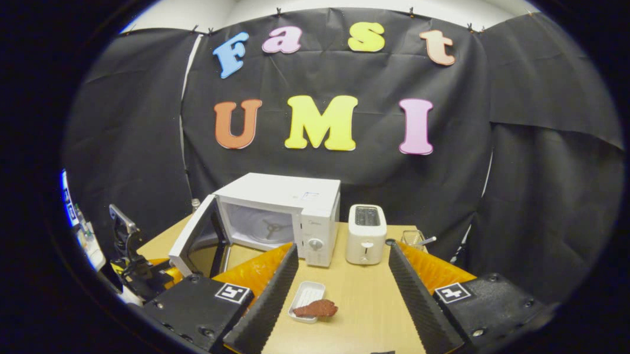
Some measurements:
Range to pixel [418, 204]? Report lengths in millimeters. 883
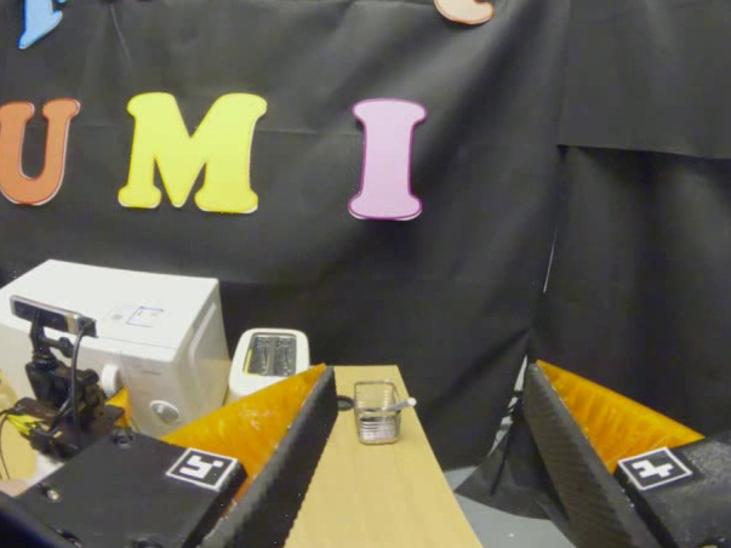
Range to the oven at pixel [123, 335]? Report lengths in millimeters. 480
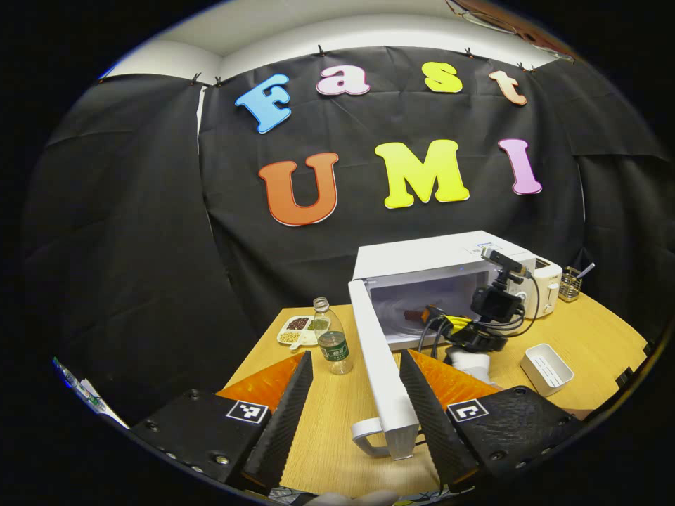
Range to the white microwave at pixel [433, 263]? Report lengths in millimeters. 408
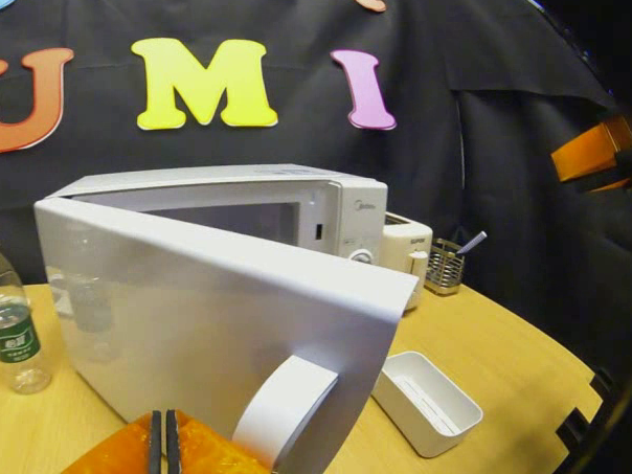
Range to pixel [379, 344]? Report lengths in millimeters. 110
